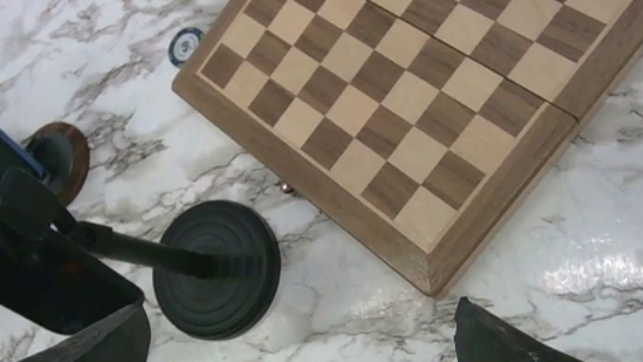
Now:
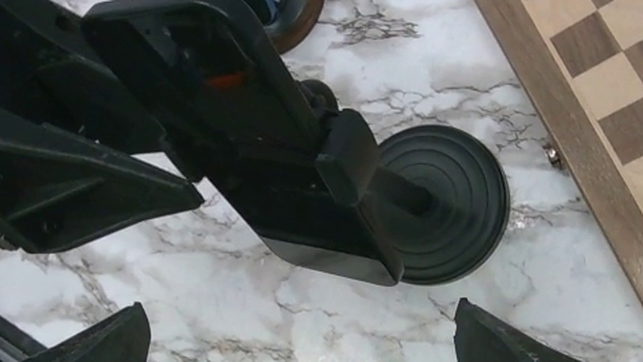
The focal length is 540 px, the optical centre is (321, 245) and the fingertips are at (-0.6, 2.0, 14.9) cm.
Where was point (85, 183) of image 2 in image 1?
out of view
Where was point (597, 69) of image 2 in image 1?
[285, 114]
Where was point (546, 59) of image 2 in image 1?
[251, 123]
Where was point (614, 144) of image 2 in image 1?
[317, 158]
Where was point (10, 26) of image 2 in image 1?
out of view
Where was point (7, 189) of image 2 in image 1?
out of view
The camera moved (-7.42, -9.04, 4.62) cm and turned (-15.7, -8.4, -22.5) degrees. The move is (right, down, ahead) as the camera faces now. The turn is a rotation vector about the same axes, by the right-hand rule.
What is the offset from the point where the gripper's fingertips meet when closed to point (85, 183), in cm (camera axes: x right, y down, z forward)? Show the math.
Same point in image 1: out of view, so can't triangulate
Depth by eye ~ 20.8 cm
Right of the camera = (x - centre x) * depth / focal length = (85 - 321) * 20.8 / 540 = -9.1 cm
Down from the camera = (y - centre y) * depth / focal length = (183 - 245) * 20.8 / 540 = -2.4 cm
From the fingertips = (right, down, depth) - fingertips = (-9.1, -2.4, 20.8) - (-0.6, 2.0, 14.9) = (-8.5, -4.4, 5.9) cm
Between the fingers? no
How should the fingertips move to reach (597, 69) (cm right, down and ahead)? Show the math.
Same point in image 1: (285, 114)
Lens distortion: small
Corrected for the turn = (285, 114) rotated by (15.7, 8.4, 22.5) degrees = (454, -45)
Parallax in x = 454 - 597 = -143 px
Pixels from centre = 454 - 321 = 133 px
Depth = (focal length * move right - pixels from centre * move ahead) / parallax = (540 * (-7.42) - 133 * 4.62) / (-143) = (-4006.8 - 614.46) / (-143) = -4621.26 / (-143) = 32.3 cm
Right of the camera ~ 16.7 cm
Down from the camera ~ -10.7 cm
From the fingertips = (right, down, depth) - fingertips = (16.7, -10.7, 32.3) - (-0.6, 2.0, 14.9) = (17.3, -12.7, 17.4) cm
Between the fingers? no
